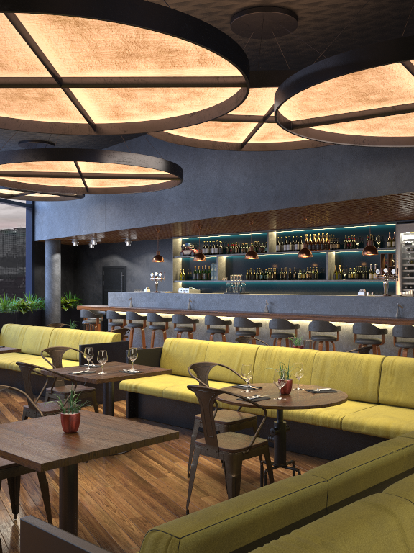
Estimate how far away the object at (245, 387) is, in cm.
507.8
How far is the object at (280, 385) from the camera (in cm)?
458.9
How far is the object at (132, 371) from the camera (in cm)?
599.4
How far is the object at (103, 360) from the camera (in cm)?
591.4
